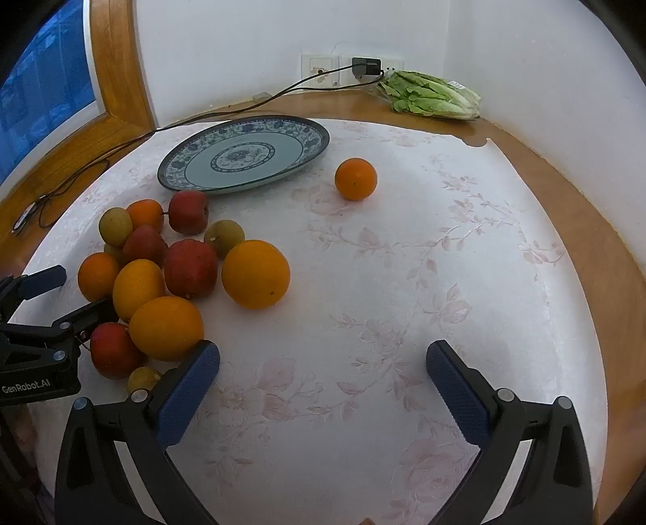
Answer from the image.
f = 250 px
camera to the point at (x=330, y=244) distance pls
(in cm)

15.7 cm

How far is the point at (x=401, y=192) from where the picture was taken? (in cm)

19.2 cm

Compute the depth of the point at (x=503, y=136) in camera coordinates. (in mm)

373 mm

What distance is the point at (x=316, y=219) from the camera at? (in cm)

17.1 cm

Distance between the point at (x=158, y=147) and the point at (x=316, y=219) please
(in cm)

31.4 cm

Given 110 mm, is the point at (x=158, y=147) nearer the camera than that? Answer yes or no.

no

